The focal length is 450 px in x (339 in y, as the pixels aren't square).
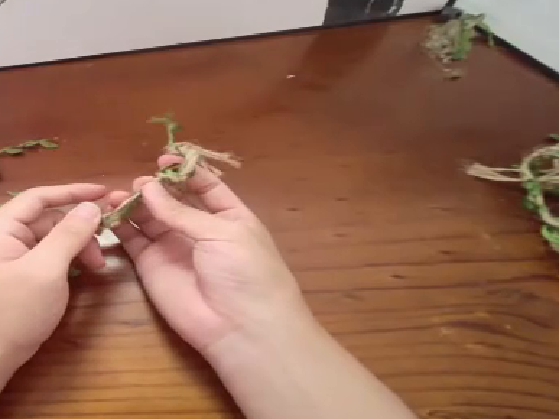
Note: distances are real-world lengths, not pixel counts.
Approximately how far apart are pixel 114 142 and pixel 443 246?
24.2cm

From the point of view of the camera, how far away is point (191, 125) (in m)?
0.397

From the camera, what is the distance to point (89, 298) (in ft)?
0.929

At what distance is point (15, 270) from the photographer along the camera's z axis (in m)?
0.190

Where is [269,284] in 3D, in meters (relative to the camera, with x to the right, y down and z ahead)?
(-0.006, 0.047, 0.238)

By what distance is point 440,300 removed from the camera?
13.19 inches

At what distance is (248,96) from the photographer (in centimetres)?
43.5

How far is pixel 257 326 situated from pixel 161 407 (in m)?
0.086

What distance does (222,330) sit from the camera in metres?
0.237

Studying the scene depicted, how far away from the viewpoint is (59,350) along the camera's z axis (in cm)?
25.4

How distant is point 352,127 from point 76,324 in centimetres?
29.7

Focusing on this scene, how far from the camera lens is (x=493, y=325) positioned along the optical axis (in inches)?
13.18

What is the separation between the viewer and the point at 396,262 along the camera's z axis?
34.5 centimetres

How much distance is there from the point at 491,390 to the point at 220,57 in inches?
15.38

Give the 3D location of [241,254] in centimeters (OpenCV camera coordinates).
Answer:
(-1.9, 2.9, 24.1)

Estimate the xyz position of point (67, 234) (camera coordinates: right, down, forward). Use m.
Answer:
(-0.102, 0.019, 0.217)
